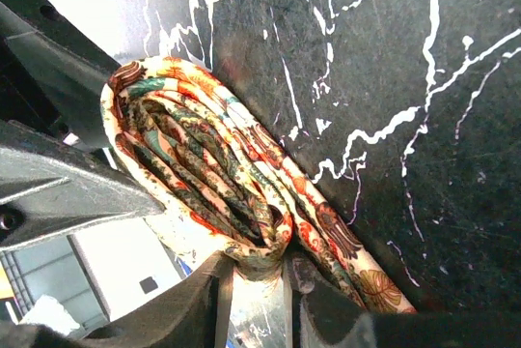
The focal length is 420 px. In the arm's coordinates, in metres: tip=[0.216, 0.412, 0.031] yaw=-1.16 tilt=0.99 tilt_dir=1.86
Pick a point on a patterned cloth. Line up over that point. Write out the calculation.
Patterned cloth: pixel (200, 154)
Where the gripper would land: (256, 253)
Offset right in the image ≈ -0.034 m
Offset up in the image ≈ 0.025 m
Image right, in the arm's axes = (cos(yaw), sin(yaw)) = (cos(-1.16), sin(-1.16)) = (0.399, -0.917)
Image up, in the arm's axes = (-sin(yaw), cos(yaw)) = (0.917, 0.399)
Move = offset right × image right + offset up × image up = -0.034 × (0.399, -0.917) + 0.025 × (0.917, 0.399) = (0.009, 0.041) m
Goal = tip + move = (0.216, 0.412) + (0.009, 0.041) = (0.225, 0.453) m
Distance to move = √(0.009² + 0.041²) = 0.042 m
Lined up before the move (within 0.02 m)? 0.042 ≥ 0.02, so no
